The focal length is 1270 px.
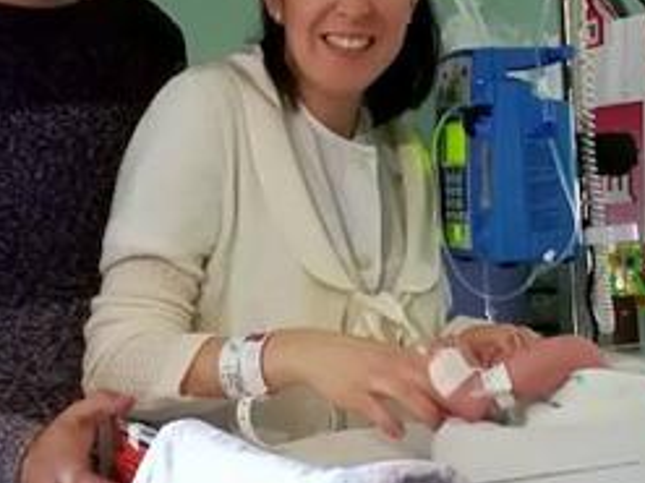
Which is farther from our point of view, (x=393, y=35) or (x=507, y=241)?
(x=507, y=241)

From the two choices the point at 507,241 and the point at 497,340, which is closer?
the point at 497,340

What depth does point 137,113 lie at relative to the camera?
110 centimetres

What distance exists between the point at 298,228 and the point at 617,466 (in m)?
0.39

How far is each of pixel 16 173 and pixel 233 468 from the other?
0.41 metres

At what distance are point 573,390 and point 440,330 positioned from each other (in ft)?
0.73

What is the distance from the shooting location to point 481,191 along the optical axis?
1375 mm

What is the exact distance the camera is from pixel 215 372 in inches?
36.1

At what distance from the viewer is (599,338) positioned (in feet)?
5.29

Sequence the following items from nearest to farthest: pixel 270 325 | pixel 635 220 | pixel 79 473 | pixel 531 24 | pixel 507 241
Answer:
pixel 79 473 < pixel 270 325 < pixel 507 241 < pixel 635 220 < pixel 531 24

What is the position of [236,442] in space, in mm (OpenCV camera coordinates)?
(-49, 113, 721)

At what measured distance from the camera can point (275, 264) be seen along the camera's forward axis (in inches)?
41.3

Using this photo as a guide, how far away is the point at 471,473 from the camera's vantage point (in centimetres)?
73

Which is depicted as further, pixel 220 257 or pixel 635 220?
pixel 635 220

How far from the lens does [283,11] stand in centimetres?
114

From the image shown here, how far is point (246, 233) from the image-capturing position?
3.44 feet

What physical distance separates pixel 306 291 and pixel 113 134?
0.21 meters

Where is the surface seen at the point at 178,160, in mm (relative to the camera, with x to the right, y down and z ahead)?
(-115, -65, 1005)

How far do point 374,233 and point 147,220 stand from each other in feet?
0.76

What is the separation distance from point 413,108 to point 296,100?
0.18 m

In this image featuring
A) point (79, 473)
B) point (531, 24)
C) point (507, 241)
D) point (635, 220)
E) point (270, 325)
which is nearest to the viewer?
point (79, 473)

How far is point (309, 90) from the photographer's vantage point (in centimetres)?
113

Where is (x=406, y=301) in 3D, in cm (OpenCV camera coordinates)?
(7, 5, 112)
